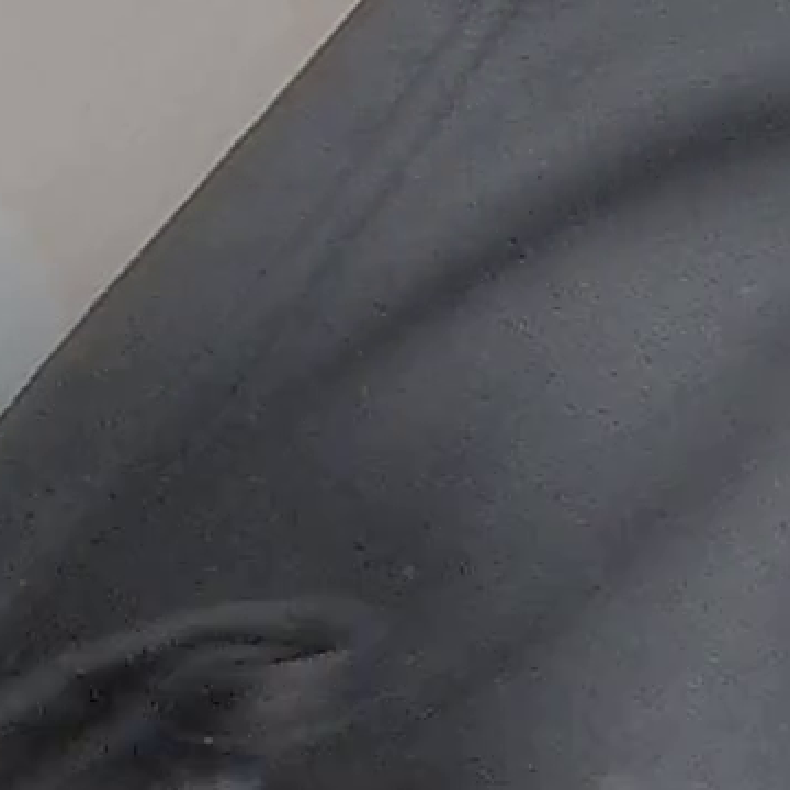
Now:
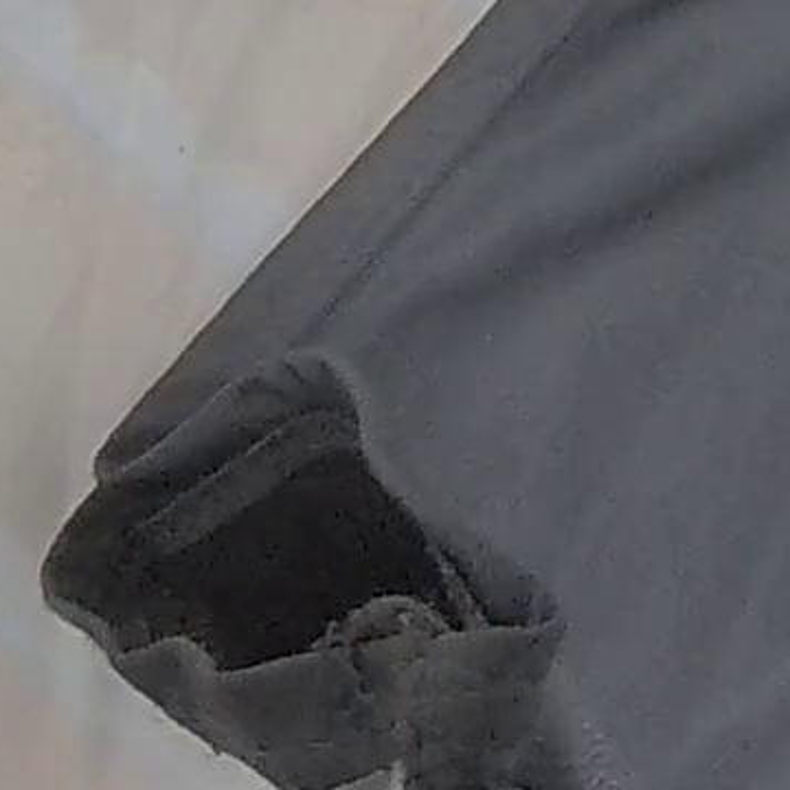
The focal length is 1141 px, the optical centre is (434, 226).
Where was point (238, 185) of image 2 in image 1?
out of view
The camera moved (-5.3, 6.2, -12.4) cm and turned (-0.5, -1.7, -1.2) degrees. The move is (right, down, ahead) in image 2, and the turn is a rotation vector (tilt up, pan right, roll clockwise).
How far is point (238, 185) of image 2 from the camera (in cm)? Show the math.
Same point in image 1: out of view, so can't triangulate
Depth ≈ 20.6 cm
